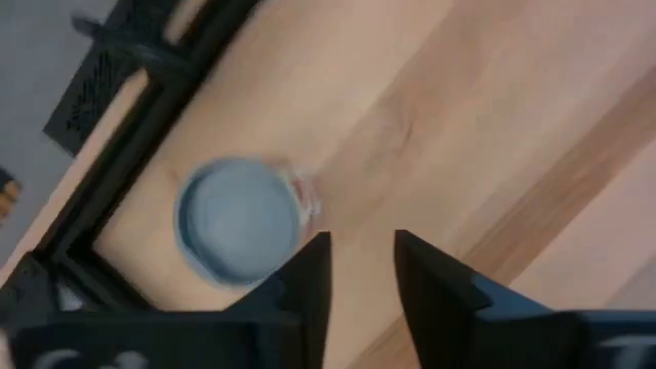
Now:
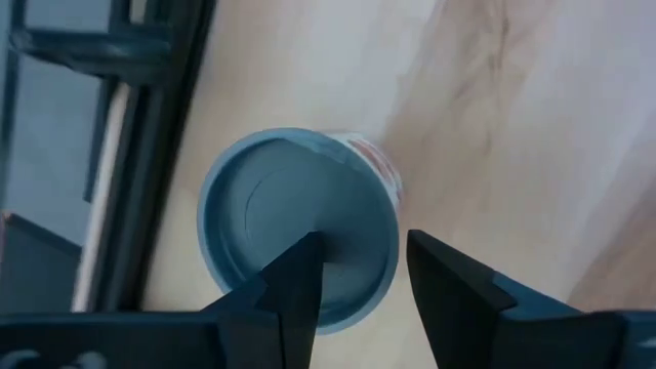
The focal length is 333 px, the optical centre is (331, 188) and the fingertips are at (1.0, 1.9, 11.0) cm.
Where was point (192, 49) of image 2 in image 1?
[200, 72]
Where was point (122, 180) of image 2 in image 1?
[125, 134]
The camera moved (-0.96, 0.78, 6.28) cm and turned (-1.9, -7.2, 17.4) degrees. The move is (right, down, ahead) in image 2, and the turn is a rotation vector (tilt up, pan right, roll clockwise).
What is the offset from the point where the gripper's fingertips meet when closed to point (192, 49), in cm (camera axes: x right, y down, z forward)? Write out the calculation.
Same point in image 1: (200, 72)
Lens distortion: small
Without the rotation = (200, 72) rotated by (1.9, 7.2, -17.4) degrees = (216, 102)
Shift in y = 102 − 49 = 53 px
Pixels from centre = 102 − 188 = -86 px
Depth = (focal length × move down − pixels from centre × move ahead) / shift = (333 × 0.78 − (-86) × 6.28) / 53 = (259.74 − (-540.08)) / 53 = 799.82 / 53 = 15.1 cm
Right of the camera = (x − centre x) × depth / focal length = (192 − 331) × 15.1 / 333 = -6.3 cm
Down from the camera = (y − centre y) × depth / focal length = (49 − 188) × 15.1 / 333 = -6.3 cm
From the fingertips = (right, down, depth) − fingertips = (-6.3, -6.3, 15.1) − (1.0, 1.9, 11.0) = (-7.3, -8.2, 4.1) cm
Would the fingertips close on that exact spot? no
